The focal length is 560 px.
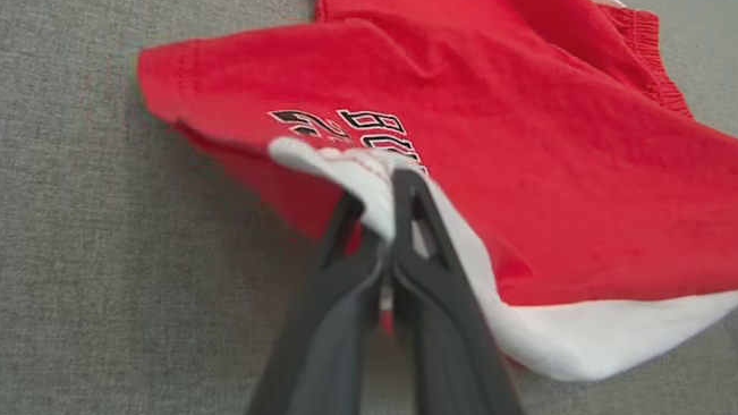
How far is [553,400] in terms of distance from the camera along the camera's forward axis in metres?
0.211

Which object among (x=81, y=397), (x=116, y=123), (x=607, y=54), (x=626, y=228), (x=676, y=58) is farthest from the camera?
(x=676, y=58)

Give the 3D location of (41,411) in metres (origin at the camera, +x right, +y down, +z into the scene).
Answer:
(-0.080, 0.050, 0.137)

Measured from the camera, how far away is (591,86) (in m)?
0.230

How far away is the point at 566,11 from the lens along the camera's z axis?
278mm

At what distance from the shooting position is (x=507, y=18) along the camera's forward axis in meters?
0.279

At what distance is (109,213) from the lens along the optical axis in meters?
0.159

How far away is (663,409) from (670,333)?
0.084m

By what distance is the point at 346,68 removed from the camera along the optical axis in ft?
0.677

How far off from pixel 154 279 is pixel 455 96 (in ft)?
0.444

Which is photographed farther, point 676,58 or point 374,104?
point 676,58

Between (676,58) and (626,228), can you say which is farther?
(676,58)

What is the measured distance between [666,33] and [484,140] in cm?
27.0

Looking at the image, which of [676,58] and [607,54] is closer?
[607,54]

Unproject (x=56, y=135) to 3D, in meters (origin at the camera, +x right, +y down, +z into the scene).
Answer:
(-0.092, -0.021, 0.159)

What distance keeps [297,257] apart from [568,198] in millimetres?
103

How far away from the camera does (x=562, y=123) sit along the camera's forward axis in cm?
22.8

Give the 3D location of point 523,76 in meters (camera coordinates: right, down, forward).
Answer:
(0.065, -0.055, 0.230)

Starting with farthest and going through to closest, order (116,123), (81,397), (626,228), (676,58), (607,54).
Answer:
1. (676,58)
2. (607,54)
3. (626,228)
4. (116,123)
5. (81,397)

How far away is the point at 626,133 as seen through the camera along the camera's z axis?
0.747 feet

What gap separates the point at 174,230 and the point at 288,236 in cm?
3.6

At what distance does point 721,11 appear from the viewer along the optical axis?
0.499 metres

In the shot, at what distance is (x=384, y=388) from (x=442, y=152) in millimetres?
86
